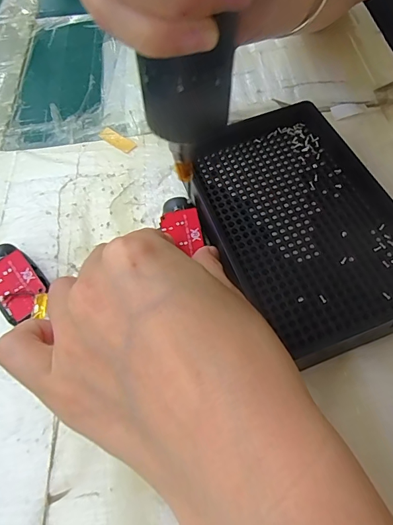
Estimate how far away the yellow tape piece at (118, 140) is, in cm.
28.3
